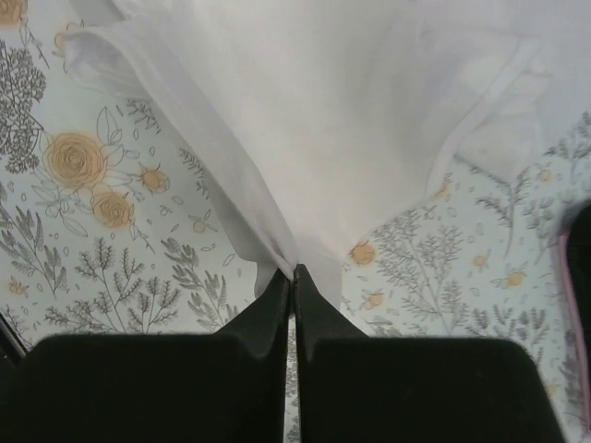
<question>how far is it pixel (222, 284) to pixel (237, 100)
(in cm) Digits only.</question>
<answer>14.3</answer>
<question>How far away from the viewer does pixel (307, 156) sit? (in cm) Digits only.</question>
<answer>27.5</answer>
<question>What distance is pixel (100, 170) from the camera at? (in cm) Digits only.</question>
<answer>26.1</answer>
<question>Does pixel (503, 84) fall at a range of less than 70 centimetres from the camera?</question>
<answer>Yep.</answer>
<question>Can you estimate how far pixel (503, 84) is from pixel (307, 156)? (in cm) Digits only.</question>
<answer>16.4</answer>
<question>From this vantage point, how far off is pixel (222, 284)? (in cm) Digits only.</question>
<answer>29.4</answer>
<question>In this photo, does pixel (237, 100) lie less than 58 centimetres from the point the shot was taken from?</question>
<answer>Yep.</answer>
